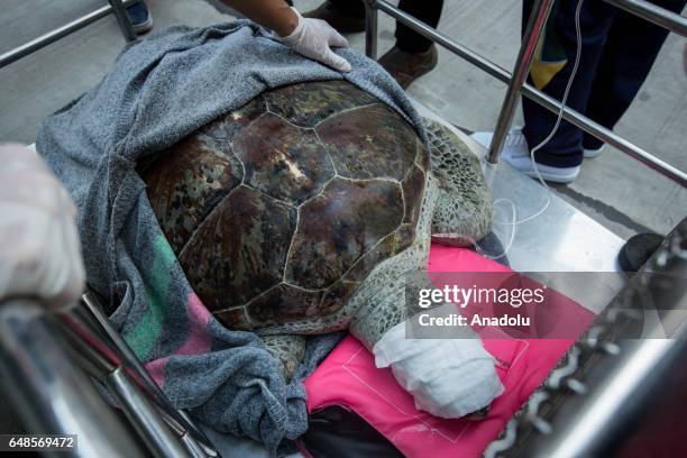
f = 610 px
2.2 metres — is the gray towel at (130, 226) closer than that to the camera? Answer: Yes
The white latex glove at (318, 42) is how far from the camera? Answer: 1.36 metres
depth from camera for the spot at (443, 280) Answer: 1.31 metres
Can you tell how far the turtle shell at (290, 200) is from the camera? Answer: 1.16 metres
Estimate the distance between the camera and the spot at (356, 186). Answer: 1.20 metres
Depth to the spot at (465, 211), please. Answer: 1.38 metres
